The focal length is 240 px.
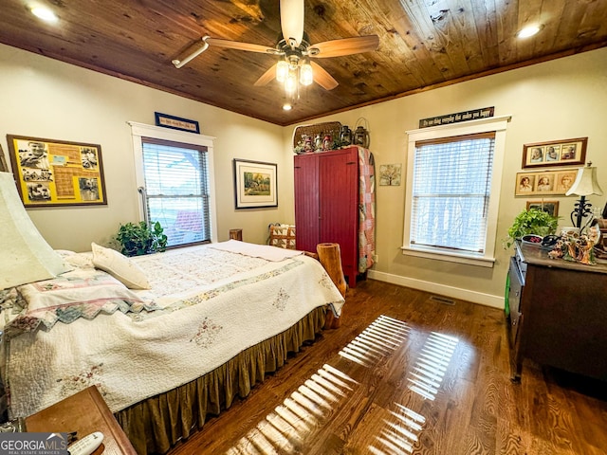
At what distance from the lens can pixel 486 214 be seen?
2771 mm

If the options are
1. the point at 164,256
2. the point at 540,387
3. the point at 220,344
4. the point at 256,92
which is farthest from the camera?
the point at 256,92

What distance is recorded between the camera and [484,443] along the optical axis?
1290mm

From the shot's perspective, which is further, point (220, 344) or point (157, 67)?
point (157, 67)

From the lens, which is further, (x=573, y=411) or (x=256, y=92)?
(x=256, y=92)

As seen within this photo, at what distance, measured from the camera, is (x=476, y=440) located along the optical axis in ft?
4.28

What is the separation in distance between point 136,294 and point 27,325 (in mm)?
502

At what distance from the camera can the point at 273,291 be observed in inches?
68.6

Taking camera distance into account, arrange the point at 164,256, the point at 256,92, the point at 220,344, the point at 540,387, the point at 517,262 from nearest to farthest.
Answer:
the point at 220,344 → the point at 540,387 → the point at 517,262 → the point at 164,256 → the point at 256,92

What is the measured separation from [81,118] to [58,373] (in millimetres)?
2603

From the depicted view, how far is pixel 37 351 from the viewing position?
89 cm

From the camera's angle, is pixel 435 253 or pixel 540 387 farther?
pixel 435 253

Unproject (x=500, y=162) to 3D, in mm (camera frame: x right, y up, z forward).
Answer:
(2159, 713, 2625)

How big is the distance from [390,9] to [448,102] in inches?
63.9

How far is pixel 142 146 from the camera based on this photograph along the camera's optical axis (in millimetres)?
2852

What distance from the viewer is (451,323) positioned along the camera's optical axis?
2.47 meters

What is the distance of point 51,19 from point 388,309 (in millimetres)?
3955

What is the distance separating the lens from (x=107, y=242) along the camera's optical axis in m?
2.66

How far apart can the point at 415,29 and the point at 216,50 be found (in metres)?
1.72

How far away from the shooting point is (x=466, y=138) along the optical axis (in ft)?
9.22

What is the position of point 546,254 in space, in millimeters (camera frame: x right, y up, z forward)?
(1728, -192, 1699)

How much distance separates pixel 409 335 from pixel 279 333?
132cm

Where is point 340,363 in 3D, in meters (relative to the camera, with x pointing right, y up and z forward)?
(0.30, -1.09, 1.92)
